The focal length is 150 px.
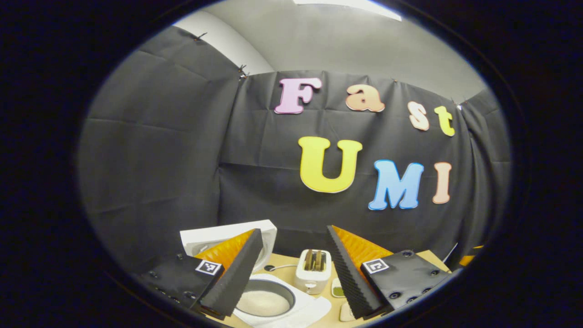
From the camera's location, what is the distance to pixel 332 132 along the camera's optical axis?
814 millimetres

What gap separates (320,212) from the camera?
78.5cm

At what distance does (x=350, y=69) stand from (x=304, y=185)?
232.2cm

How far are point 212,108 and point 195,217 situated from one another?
2.528 ft

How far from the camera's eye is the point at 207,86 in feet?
2.213

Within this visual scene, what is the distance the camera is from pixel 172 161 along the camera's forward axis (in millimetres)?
550

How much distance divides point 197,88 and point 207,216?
902 millimetres

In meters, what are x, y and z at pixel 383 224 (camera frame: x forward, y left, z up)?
(0.697, -0.557, -0.405)

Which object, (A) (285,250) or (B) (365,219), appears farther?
(A) (285,250)

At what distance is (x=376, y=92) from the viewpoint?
75.9cm

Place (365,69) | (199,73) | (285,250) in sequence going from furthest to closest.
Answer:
(365,69), (285,250), (199,73)

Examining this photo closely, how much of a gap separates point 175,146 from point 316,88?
3.142 ft

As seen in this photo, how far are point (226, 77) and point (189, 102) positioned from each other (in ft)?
1.354

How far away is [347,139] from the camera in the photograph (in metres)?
0.792

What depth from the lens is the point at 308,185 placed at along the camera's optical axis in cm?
80.9

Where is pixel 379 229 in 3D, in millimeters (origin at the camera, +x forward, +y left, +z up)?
(701, -536, -443)

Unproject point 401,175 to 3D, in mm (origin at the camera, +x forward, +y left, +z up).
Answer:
(693, -652, -65)

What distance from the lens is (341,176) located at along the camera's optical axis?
2.536ft

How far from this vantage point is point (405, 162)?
0.688m

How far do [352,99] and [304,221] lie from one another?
3.041ft

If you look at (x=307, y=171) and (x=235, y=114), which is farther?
(x=235, y=114)

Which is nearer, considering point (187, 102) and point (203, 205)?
point (187, 102)

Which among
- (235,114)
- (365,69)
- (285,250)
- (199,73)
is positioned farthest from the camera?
(365,69)
